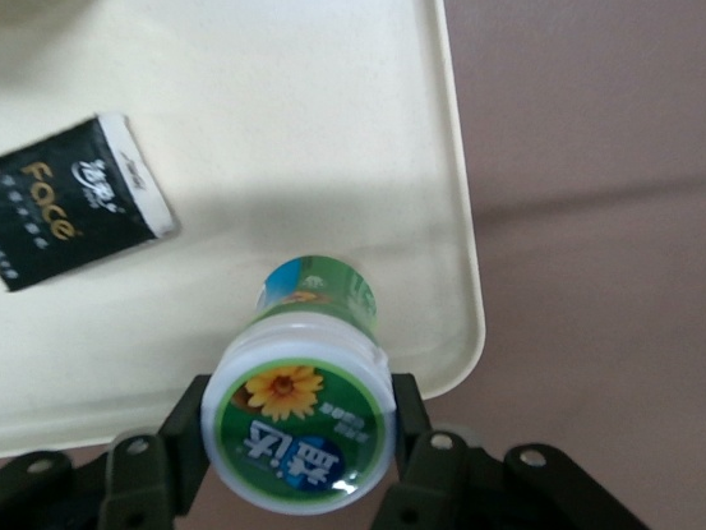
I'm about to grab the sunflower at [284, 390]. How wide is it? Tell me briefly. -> Approximately 0.018 metres.
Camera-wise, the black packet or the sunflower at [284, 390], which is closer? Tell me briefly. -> Should be the sunflower.
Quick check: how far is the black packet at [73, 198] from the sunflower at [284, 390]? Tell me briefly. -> Looks like 0.137 metres.
